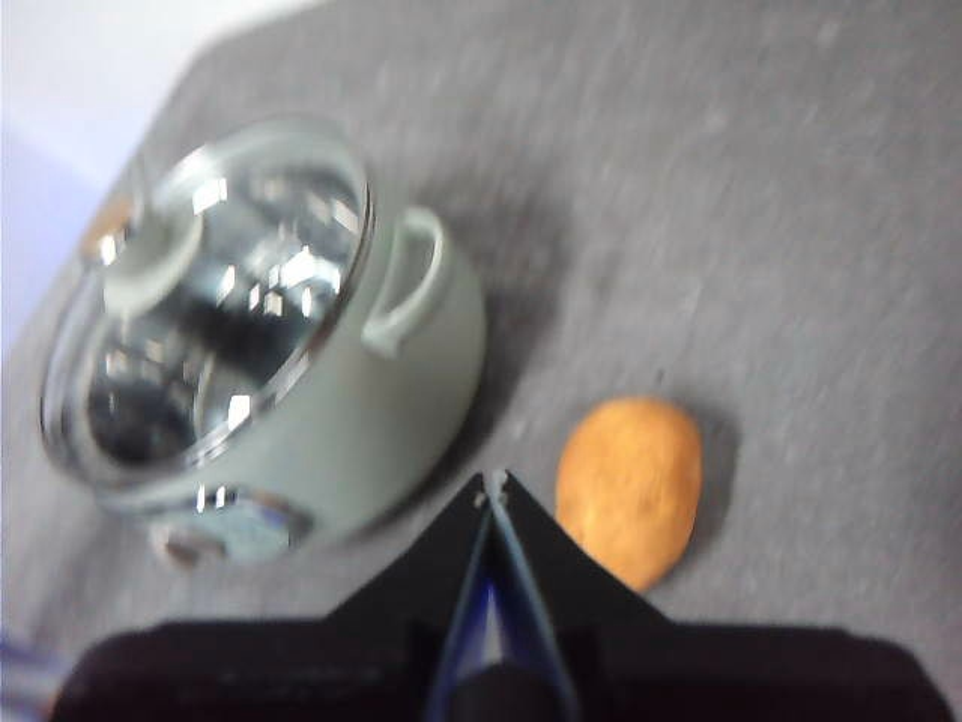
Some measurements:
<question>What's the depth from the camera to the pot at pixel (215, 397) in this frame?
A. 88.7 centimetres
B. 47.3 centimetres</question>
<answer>B</answer>
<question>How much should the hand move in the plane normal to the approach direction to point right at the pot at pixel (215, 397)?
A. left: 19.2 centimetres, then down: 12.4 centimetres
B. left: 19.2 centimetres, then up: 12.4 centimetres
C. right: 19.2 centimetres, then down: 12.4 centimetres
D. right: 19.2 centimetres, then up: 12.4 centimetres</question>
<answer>A</answer>
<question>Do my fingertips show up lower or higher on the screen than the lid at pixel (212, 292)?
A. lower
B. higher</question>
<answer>A</answer>
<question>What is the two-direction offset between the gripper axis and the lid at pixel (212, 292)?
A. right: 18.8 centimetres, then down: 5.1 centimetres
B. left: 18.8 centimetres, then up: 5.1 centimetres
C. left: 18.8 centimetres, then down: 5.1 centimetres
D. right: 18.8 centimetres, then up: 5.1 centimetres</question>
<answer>C</answer>
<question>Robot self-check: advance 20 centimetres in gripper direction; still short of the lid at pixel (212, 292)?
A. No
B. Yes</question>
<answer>B</answer>
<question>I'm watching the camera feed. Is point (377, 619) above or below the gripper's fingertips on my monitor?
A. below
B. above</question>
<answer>A</answer>
